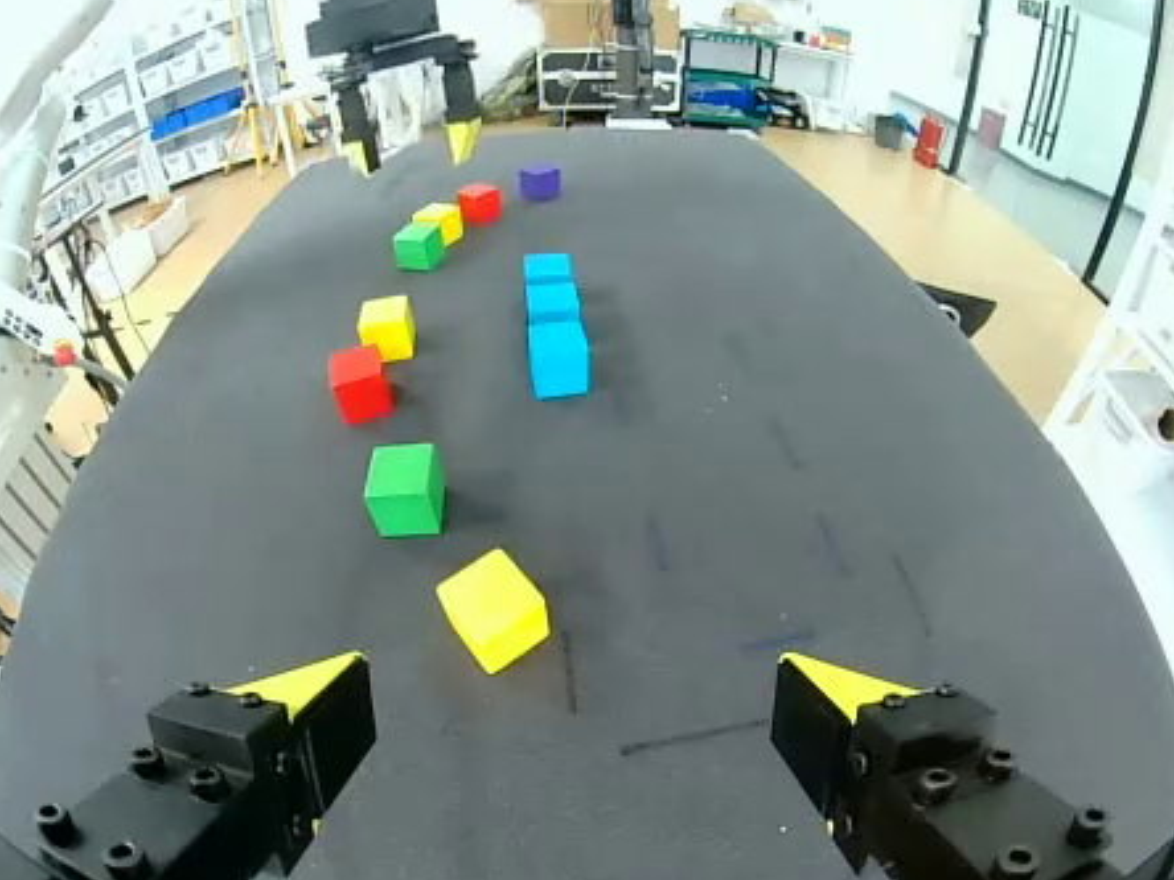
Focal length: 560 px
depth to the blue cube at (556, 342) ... 29.9 cm
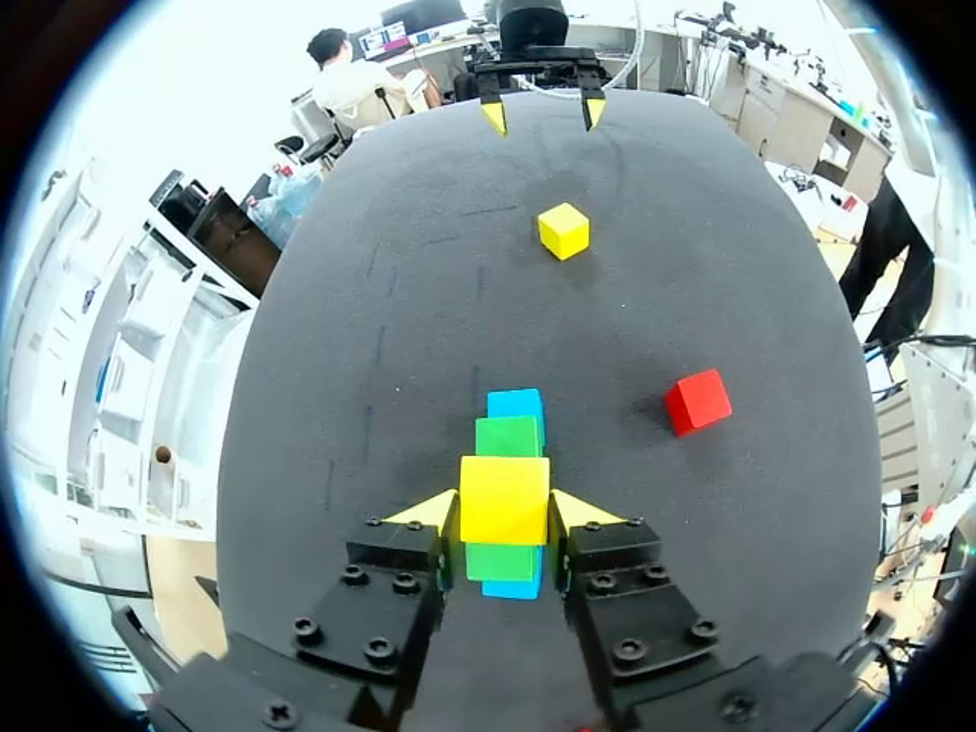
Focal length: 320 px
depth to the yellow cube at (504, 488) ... 10.6 cm
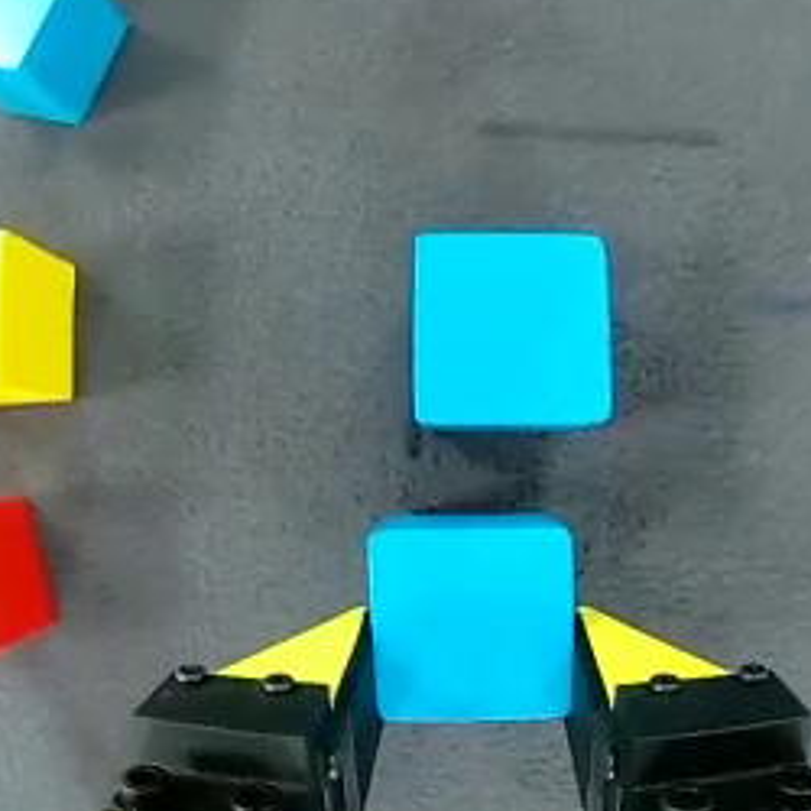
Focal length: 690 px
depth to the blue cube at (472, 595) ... 9.0 cm
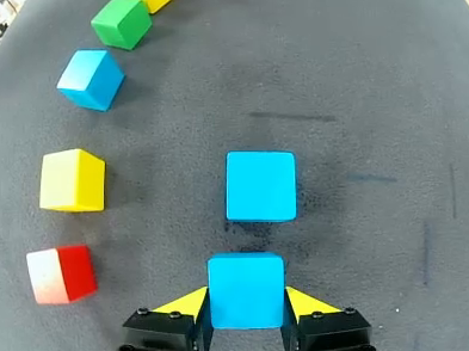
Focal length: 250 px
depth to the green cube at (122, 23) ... 12.2 cm
